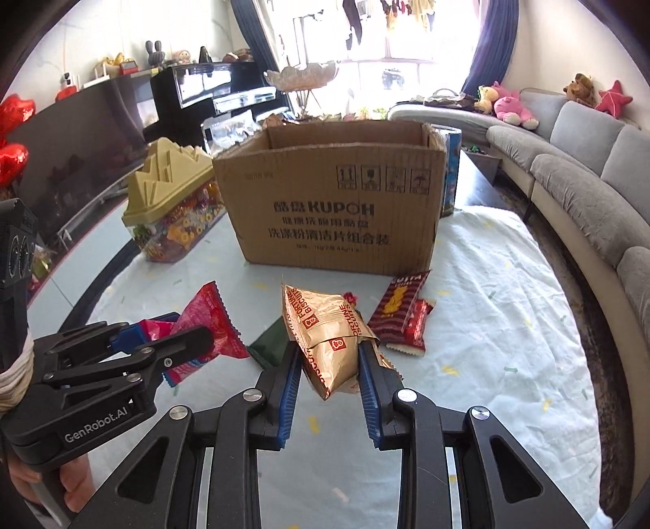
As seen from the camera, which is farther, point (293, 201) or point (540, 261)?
point (540, 261)

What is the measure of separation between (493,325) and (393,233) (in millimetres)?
141

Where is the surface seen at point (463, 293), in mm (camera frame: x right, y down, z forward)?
(149, 15, 248)

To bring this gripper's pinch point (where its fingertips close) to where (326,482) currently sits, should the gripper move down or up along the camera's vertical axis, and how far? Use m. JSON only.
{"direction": "down", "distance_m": 0.107}

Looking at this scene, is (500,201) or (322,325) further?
(500,201)

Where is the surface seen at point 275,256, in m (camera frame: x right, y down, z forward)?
(-0.065, -0.029, 0.301)

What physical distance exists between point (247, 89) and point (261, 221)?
2.721 m

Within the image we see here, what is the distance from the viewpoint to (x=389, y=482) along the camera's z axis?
131 mm

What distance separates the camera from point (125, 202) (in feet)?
2.993

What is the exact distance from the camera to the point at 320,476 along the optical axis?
0.140 meters

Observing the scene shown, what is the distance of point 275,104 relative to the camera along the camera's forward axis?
202.1 centimetres

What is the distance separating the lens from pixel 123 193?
96.2 centimetres

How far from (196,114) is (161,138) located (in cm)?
140.3

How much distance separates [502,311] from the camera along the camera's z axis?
222mm

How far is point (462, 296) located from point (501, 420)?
141 mm

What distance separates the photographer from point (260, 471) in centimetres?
14.4

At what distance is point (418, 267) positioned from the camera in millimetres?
259

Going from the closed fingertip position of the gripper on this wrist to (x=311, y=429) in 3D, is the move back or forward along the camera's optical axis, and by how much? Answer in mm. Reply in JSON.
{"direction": "forward", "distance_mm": 40}

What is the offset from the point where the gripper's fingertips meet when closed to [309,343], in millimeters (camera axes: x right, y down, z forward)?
(-9, -11, -32)

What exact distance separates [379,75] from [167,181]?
416.0 centimetres

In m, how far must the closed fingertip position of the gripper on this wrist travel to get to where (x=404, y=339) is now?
0.097

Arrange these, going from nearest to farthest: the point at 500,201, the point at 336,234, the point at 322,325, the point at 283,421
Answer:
the point at 283,421, the point at 322,325, the point at 336,234, the point at 500,201

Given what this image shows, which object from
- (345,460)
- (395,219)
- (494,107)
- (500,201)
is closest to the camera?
(345,460)

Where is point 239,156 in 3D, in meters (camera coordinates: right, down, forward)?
(-0.087, -0.119, 0.211)

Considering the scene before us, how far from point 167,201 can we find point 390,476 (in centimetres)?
41.7

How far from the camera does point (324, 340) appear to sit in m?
0.098

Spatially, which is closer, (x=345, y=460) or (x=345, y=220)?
(x=345, y=460)
